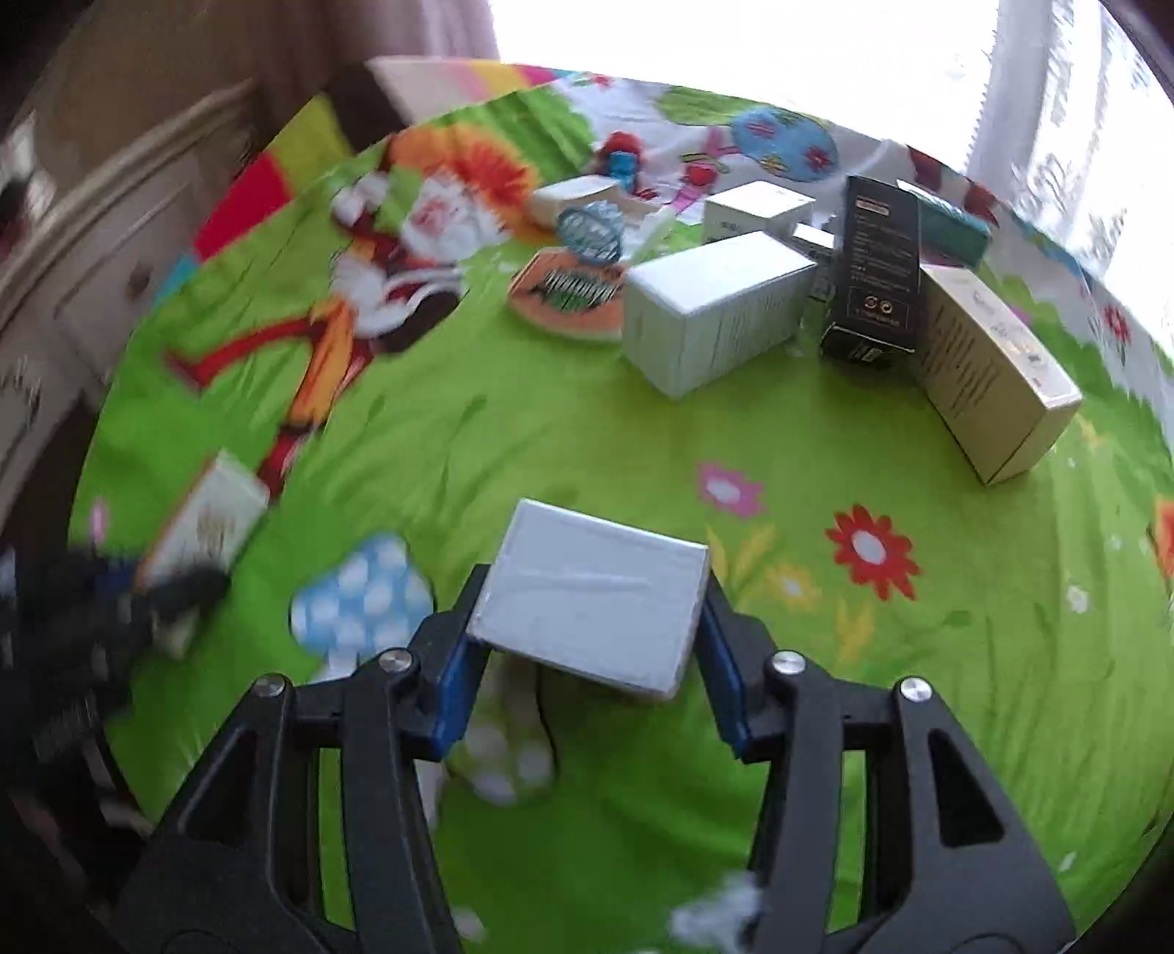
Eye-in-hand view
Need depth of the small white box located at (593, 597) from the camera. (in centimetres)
It's 8.5 cm away.
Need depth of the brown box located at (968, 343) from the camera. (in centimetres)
It's 13.8 cm away.
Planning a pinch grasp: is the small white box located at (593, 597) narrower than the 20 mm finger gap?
No
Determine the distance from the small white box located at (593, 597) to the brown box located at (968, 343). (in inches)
The distance is about 7.3 in.
